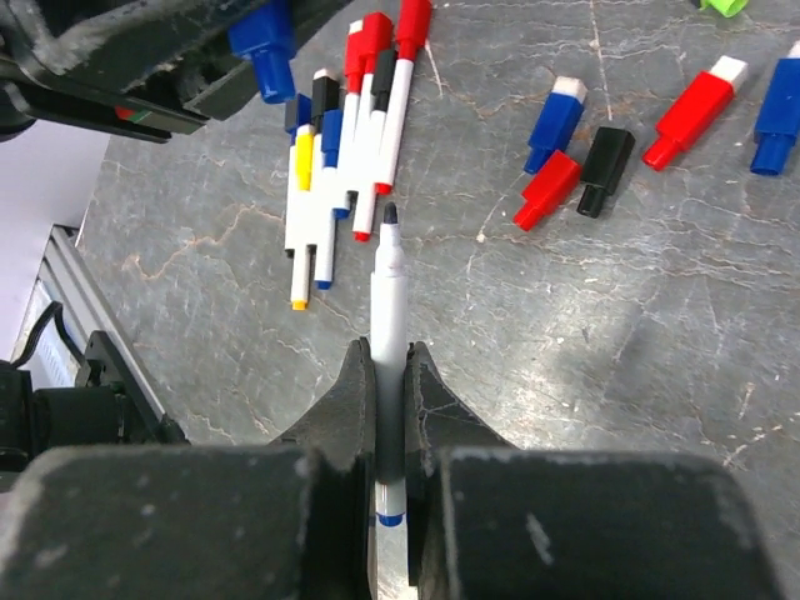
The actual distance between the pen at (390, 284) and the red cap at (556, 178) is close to 4 in.
